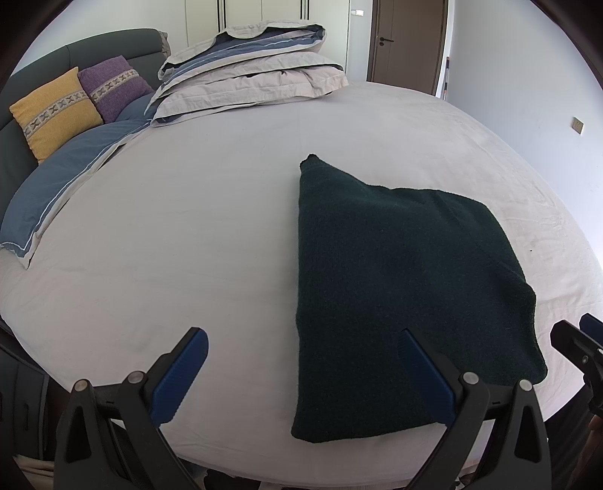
extra camera distance point (409, 186) compared to point (337, 360): 17.6 centimetres
point (126, 351) to point (337, 360) dist: 18.9 centimetres
point (214, 355)-to-point (361, 145) depth gap: 23.6 centimetres
